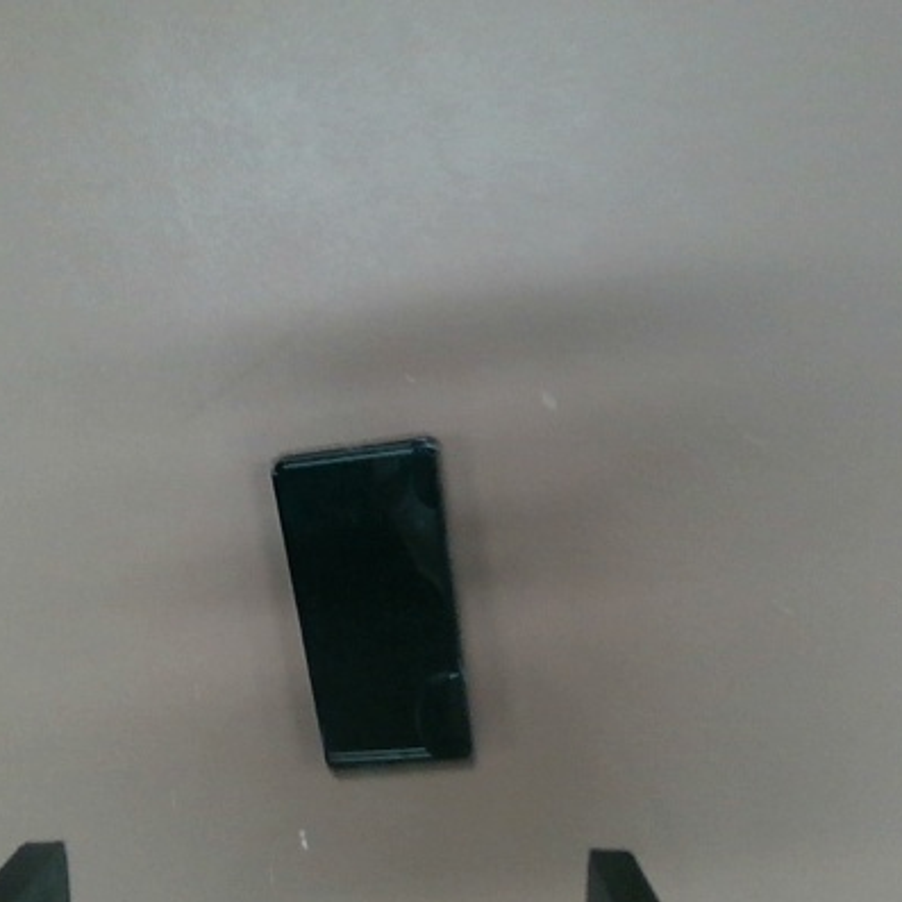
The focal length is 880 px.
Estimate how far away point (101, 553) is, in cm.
39.9
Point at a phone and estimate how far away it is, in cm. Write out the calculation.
Pixel: (360, 510)
Endpoints: (299, 614), (453, 597)
Apparent size = √((453 - 299)² + (614 - 597)²) = 155 px
Physical size ≈ 7.0 cm
Distance from the camera = focal length × physical size / apparent size = 880 × 7.0 / 155 = 39.7 cm
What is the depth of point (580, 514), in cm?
38.7
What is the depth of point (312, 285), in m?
0.36
